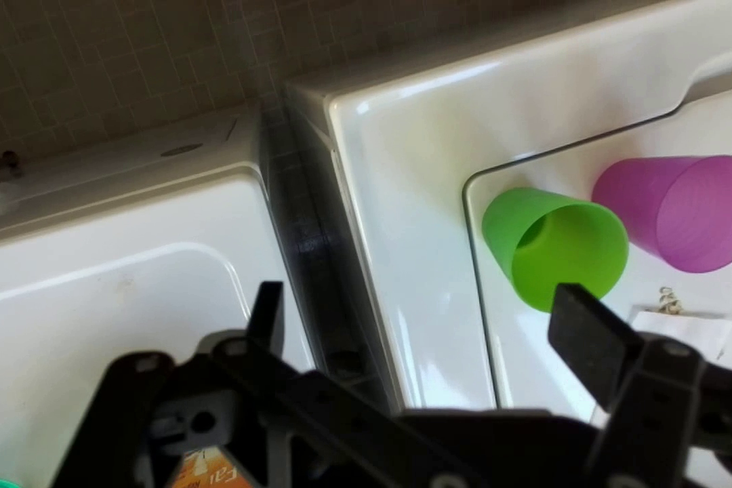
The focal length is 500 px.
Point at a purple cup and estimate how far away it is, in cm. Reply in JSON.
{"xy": [669, 228], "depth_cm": 37.4}
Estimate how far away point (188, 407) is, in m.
0.110
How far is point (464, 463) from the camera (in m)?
0.075
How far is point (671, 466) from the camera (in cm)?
7.2
